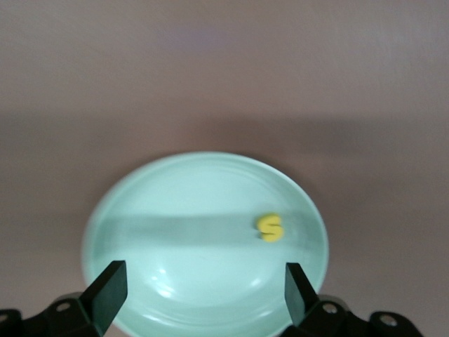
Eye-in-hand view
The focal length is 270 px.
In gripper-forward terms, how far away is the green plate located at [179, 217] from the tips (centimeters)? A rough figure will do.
7
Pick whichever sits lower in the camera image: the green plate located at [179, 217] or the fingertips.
the fingertips
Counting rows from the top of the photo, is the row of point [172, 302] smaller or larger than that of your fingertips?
larger
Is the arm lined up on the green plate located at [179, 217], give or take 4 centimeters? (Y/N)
Y
